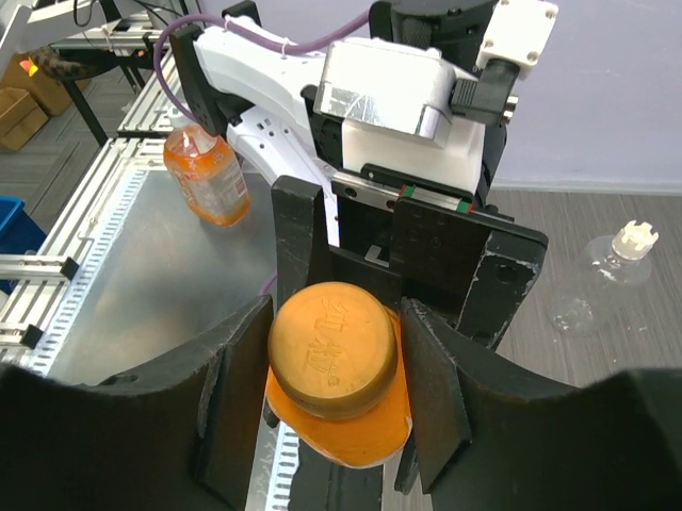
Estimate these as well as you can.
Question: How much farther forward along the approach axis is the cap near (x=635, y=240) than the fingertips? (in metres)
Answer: 0.19

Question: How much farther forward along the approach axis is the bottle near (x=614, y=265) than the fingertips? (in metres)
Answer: 0.19

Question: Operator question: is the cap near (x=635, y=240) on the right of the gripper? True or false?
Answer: true

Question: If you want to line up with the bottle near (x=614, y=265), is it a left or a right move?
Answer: right

